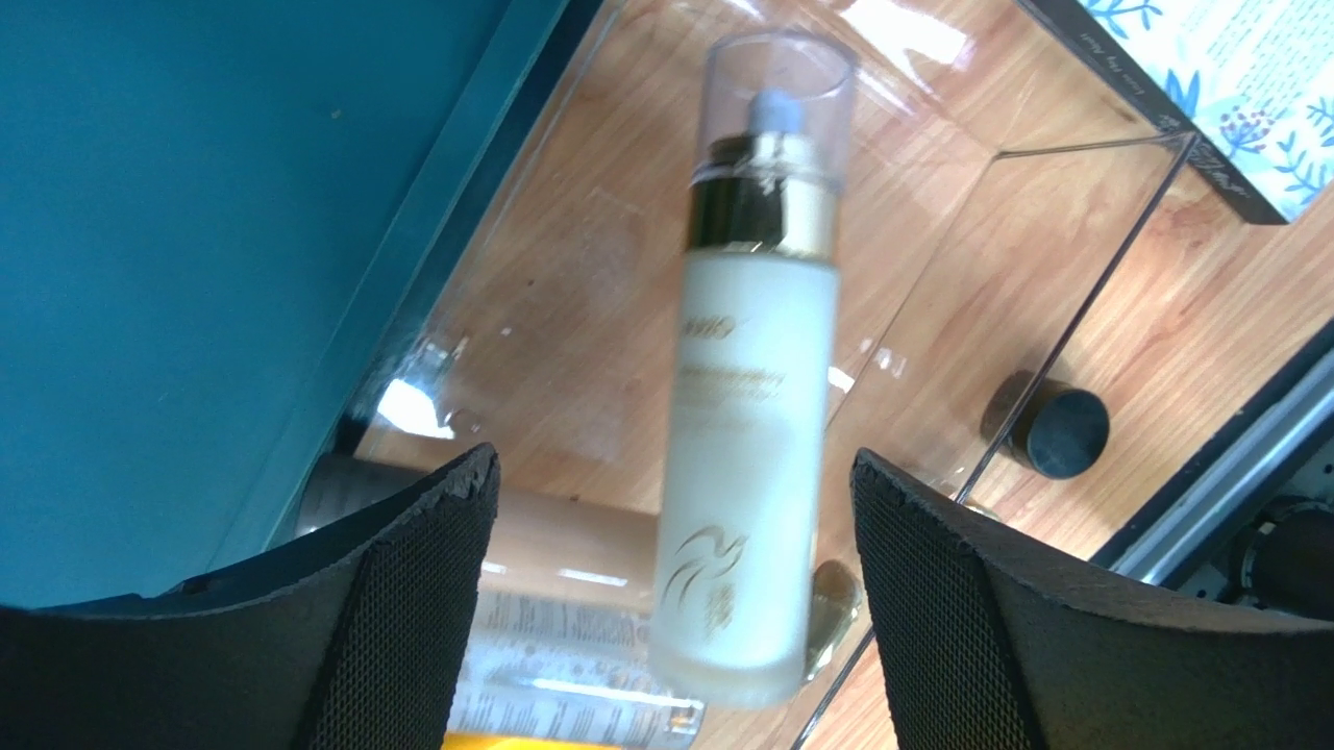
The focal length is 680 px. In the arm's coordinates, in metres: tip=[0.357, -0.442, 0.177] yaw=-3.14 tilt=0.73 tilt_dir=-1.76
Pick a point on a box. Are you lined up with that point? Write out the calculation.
Box: at (1220, 64)
Going straight down, the gripper lands at: (614, 368)
Error right in the image ~ 0.270 m
Error up in the image ~ 0.140 m
Image right, in the arm's axes = (cos(yaw), sin(yaw)) = (cos(-3.14), sin(-3.14)) = (-1.000, -0.002)
Image up, in the arm's axes = (-sin(yaw), cos(yaw)) = (0.002, -1.000)
Move = error right * image right + error up * image up = 0.270 * (-1.000, -0.002) + 0.140 * (0.002, -1.000) = (-0.270, -0.141) m
New position = tip + move = (0.357, -0.442) + (-0.270, -0.141) = (0.087, -0.583) m
Distance to move = sqrt((-0.270)**2 + (-0.141)**2) = 0.305 m
Lined up (within 0.02 m)? 0.305 >= 0.02, so no
